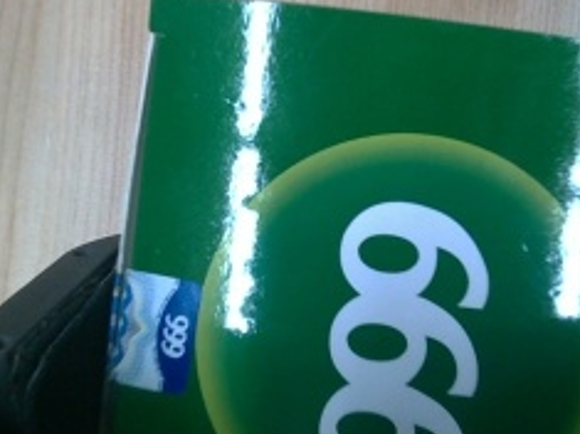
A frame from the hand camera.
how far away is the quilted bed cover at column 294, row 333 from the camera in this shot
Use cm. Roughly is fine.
Not in frame.

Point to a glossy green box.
column 415, row 265

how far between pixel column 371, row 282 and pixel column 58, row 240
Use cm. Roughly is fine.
Roughly 11 centimetres.

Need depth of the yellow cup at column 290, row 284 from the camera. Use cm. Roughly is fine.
Not in frame.

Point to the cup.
Not visible.

